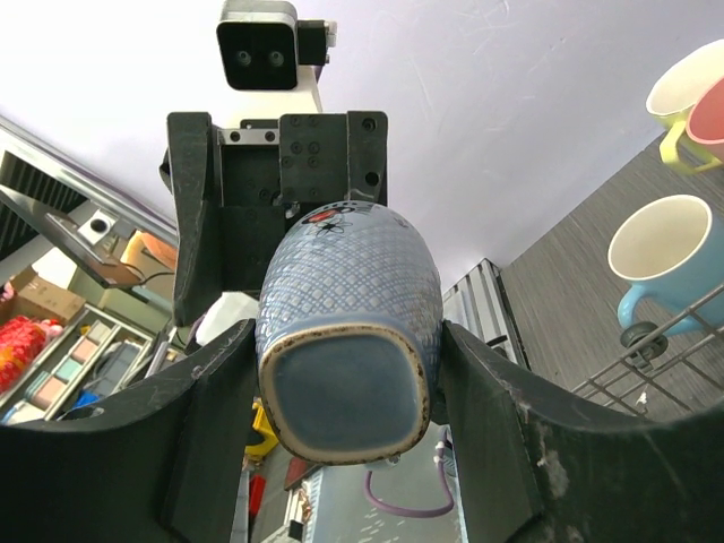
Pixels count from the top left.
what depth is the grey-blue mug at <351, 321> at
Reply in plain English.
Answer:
Roughly 10.6 centimeters from the viewpoint.
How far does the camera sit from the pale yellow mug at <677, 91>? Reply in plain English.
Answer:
The depth is 43.1 centimeters.
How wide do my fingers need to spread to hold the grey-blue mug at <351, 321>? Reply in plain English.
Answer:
5.0 centimeters or so.
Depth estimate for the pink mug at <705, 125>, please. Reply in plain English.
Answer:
Looks like 36.4 centimeters.
